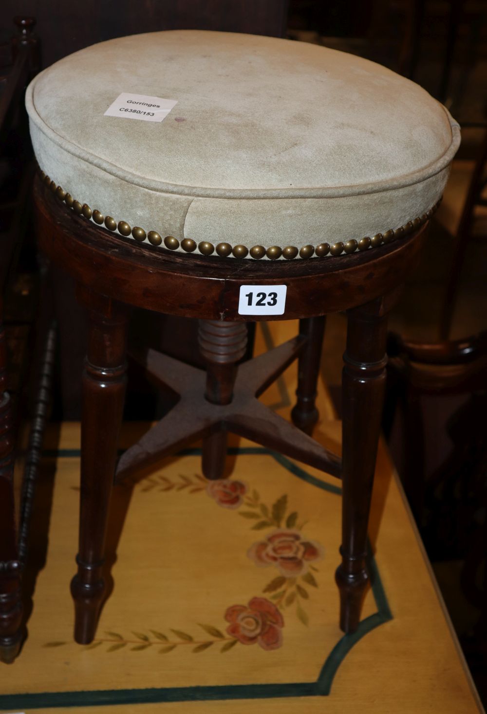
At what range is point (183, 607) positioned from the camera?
829 millimetres

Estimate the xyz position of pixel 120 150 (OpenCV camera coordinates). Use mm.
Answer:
(-82, -138, 536)

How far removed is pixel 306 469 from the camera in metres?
1.02

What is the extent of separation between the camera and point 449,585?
1.25 metres

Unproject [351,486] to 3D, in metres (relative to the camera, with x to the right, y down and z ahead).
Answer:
(0.10, 0.12, 0.72)

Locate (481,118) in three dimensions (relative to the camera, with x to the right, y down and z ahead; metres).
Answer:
(0.63, -0.63, 2.12)

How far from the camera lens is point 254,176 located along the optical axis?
51 cm

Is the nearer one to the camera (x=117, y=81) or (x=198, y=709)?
(x=117, y=81)

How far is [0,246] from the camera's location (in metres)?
0.68

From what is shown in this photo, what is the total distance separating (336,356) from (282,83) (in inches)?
46.6

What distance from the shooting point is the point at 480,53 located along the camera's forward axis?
218 cm

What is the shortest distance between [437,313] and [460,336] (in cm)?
10

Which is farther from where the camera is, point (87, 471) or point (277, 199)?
point (87, 471)

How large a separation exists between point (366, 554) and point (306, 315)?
0.40 meters

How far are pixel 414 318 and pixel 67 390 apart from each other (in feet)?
3.62

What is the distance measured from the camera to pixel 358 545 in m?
0.76

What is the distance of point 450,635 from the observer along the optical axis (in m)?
0.82

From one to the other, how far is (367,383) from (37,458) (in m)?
0.39

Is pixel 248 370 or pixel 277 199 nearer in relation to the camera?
pixel 277 199

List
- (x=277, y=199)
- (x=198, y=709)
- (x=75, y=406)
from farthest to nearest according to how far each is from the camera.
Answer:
(x=75, y=406)
(x=198, y=709)
(x=277, y=199)

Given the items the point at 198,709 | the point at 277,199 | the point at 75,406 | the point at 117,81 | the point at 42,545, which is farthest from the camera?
the point at 75,406

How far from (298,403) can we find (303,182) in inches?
22.0

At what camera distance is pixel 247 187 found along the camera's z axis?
1.68 feet
